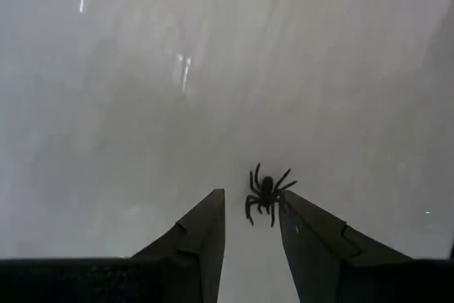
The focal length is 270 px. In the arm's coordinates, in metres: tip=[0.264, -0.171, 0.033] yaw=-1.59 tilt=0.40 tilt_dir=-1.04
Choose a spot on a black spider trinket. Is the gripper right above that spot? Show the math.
Black spider trinket: at (266, 195)
Where the gripper would land: (224, 181)
Gap right in the picture ≈ 0.024 m
Gap up in the picture ≈ -0.010 m
Picture right, in the arm's axes = (cos(yaw), sin(yaw)) = (cos(-1.59), sin(-1.59)) = (-0.019, -1.000)
Picture up, in the arm's axes = (-sin(yaw), cos(yaw)) = (1.000, -0.019)
Move = gap right · picture right + gap up · picture up = 0.024 · (-0.019, -1.000) + (-0.010) · (1.000, -0.019) = (-0.010, -0.024) m
New position = tip + move = (0.264, -0.171) + (-0.010, -0.024) = (0.254, -0.195) m
Distance to move = √((-0.010)² + (-0.024)²) = 0.026 m
Lined up (within 0.02 m)? 0.026 ≥ 0.02, so no
